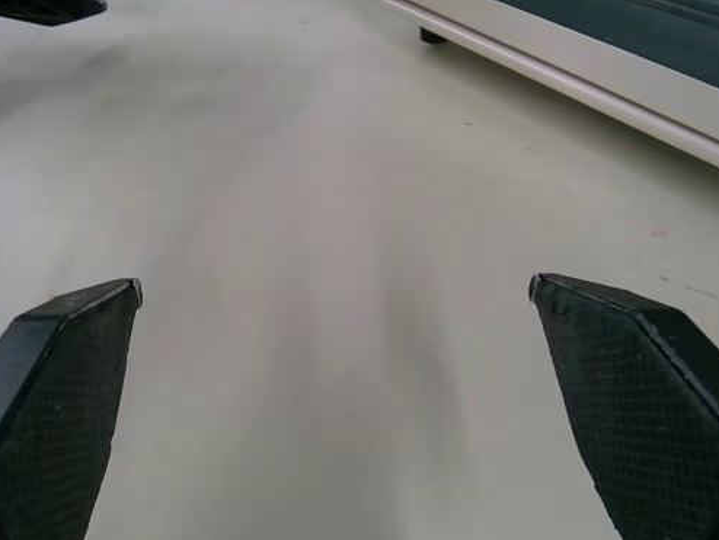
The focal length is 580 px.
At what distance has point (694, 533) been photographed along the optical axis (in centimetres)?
6.6

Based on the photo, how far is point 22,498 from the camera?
0.059 meters

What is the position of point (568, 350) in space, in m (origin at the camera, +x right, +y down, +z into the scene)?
(0.033, 0.013, 0.094)

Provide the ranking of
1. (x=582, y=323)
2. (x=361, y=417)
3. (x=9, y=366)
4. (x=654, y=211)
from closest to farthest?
(x=9, y=366) → (x=582, y=323) → (x=361, y=417) → (x=654, y=211)

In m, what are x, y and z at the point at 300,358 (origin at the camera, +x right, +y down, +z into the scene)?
(-0.020, 0.030, 0.196)

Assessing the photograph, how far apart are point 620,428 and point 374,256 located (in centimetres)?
15.5

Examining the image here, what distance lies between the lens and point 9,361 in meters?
0.064

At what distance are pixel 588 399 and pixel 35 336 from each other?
0.077 meters

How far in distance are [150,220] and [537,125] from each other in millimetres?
193

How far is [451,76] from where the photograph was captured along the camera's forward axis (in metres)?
0.331

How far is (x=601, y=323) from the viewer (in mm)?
83

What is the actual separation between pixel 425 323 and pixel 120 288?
132 millimetres

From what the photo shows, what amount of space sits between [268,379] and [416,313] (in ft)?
0.192

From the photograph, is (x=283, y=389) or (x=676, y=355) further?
(x=283, y=389)

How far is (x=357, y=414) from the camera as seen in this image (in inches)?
7.15

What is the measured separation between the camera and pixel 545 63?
11.29 inches

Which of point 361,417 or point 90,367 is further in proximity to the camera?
point 361,417

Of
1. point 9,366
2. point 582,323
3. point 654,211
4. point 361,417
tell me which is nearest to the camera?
point 9,366

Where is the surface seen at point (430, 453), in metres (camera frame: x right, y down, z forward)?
(0.020, 0.054, 0.170)

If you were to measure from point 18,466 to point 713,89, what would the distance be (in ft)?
0.853

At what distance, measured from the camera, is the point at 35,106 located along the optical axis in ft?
1.010

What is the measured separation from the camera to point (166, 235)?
0.771 feet

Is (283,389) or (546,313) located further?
(283,389)
